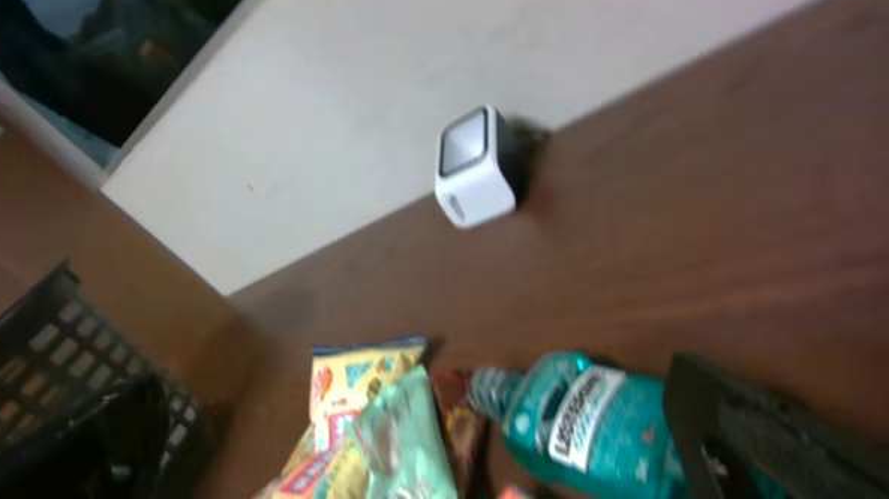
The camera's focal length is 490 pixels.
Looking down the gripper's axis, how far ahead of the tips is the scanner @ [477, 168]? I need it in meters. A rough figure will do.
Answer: Approx. 0.42m.
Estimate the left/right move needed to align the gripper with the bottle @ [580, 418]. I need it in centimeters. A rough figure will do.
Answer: Around 9cm right.
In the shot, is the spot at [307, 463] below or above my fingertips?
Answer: In the shot, the spot at [307, 463] is below the fingertips.
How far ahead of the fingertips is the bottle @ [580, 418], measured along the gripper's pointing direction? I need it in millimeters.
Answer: Around 118mm forward.
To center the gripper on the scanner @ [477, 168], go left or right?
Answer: Confirmed: right.
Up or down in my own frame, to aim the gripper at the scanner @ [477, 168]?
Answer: You'd move down.
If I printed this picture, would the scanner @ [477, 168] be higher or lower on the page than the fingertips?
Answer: In the picture, the scanner @ [477, 168] appears higher than the fingertips.
